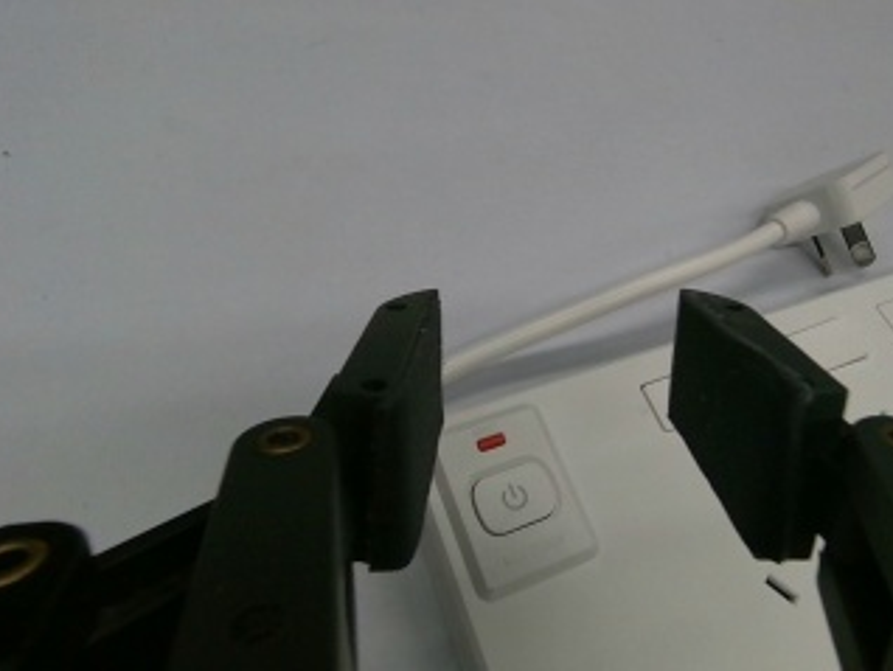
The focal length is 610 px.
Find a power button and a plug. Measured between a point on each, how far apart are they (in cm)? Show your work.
Power button: at (515, 495), depth ≈ 13.9 cm
Plug: at (849, 192), depth ≈ 20.0 cm
Gap across the image ≈ 13.8 cm
Depth gap = 20.0 - 13.9 = 6.1 cm
Distance = √(gap across the image² + depth gap²) = √(13.8² + 6.1²) = 15.1 cm
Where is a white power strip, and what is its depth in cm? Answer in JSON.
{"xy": [596, 571], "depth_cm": 13.6}
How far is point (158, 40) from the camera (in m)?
0.224
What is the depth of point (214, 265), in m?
0.184
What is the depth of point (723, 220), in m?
0.232
